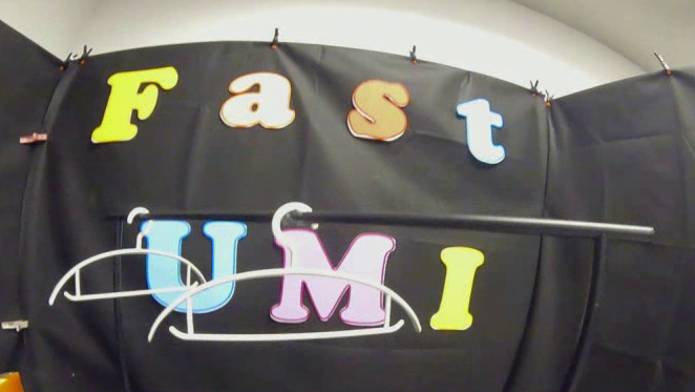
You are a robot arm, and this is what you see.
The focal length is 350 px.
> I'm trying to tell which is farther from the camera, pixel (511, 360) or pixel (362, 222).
pixel (511, 360)
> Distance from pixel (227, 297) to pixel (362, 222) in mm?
658 mm
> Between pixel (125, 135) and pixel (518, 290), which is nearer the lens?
pixel (125, 135)
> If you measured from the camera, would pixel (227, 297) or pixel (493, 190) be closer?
pixel (227, 297)
